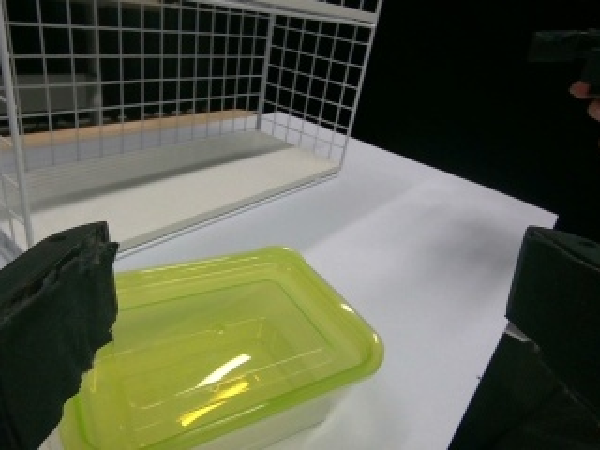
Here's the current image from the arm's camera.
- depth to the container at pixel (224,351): 25 cm
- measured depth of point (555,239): 8 cm
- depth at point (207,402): 22 cm
